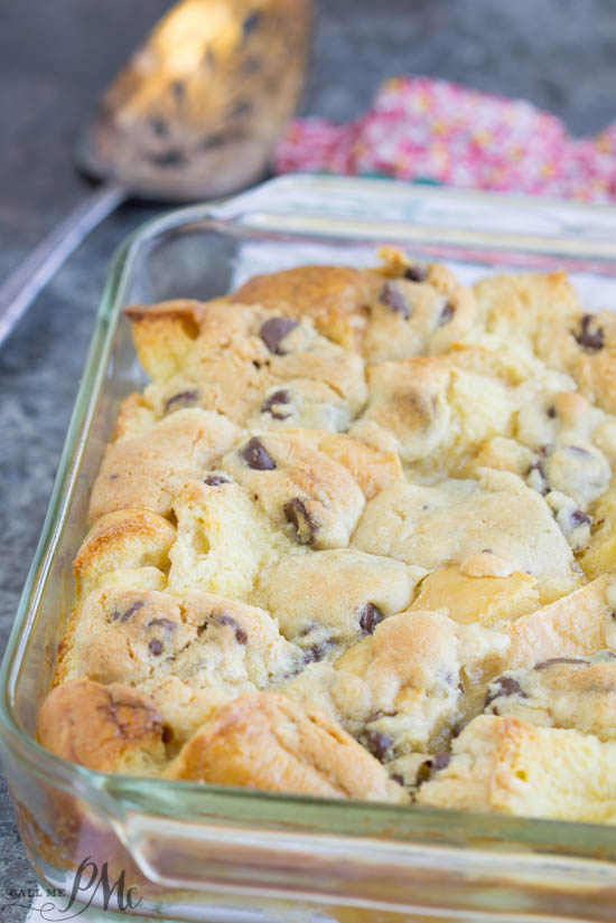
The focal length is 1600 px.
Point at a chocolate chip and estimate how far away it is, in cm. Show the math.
Location: (559, 660)
Edges: (534, 665), (587, 660)
Apparent size = sqrt((587 - 534)^2 + (665 - 660)^2) = 53 px
Physical size ≈ 1.2 cm
Distance from the camera = focal length * physical size / apparent size = 1600 * 1.2 / 53 = 36.2 cm
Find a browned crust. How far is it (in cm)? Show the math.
Location: (281, 753)
Edges: (194, 737), (402, 789)
Apparent size = sqrt((402 - 194)^2 + (789 - 737)^2) = 214 px
Physical size ≈ 4.7 cm
Distance from the camera = focal length * physical size / apparent size = 1600 * 4.7 / 214 = 35.1 cm
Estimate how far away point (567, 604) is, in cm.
38.8
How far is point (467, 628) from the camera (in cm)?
38.1
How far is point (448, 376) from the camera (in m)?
0.46
